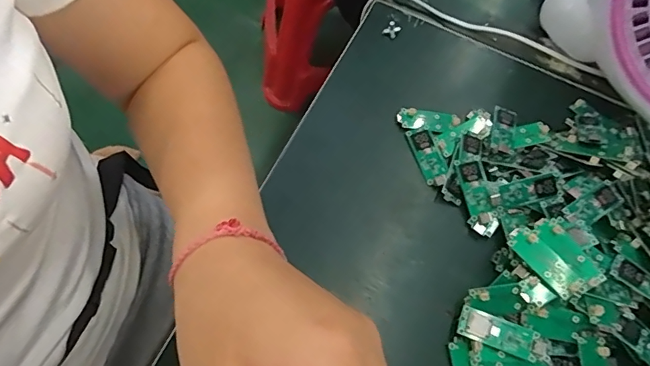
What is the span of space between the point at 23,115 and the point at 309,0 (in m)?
0.94

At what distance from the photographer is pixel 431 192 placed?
358 millimetres

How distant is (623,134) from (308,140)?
25.8 cm

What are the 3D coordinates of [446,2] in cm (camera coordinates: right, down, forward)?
(11.8, -17.6, 45.2)

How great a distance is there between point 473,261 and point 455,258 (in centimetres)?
1.3

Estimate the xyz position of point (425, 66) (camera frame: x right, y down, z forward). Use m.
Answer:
(0.090, -0.105, 0.417)

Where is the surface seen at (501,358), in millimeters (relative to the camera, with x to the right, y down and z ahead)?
(110, 109, 295)

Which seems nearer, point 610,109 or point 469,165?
point 469,165

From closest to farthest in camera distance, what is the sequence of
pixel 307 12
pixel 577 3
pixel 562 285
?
pixel 562 285, pixel 577 3, pixel 307 12

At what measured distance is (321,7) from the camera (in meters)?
1.03

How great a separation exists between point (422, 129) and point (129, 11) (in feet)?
0.75

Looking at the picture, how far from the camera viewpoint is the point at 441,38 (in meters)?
0.44

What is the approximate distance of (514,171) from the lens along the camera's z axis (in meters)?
0.35

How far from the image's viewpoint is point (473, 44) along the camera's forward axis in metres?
0.44

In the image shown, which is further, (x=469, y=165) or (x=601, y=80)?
(x=601, y=80)

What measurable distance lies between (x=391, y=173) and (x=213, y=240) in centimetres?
20.4

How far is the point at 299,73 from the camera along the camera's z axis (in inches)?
45.57

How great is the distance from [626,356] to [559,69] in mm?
254

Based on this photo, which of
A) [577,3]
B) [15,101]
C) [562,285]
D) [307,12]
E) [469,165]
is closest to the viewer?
[15,101]

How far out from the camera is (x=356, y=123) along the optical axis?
377 mm

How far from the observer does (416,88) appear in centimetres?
39.8

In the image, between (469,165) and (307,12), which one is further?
(307,12)

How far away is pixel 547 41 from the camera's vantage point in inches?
17.33
